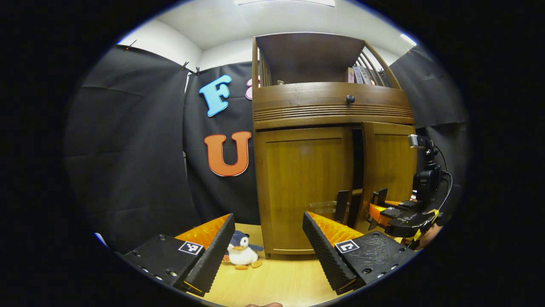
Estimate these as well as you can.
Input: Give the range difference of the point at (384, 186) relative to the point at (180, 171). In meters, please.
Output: -0.393 m
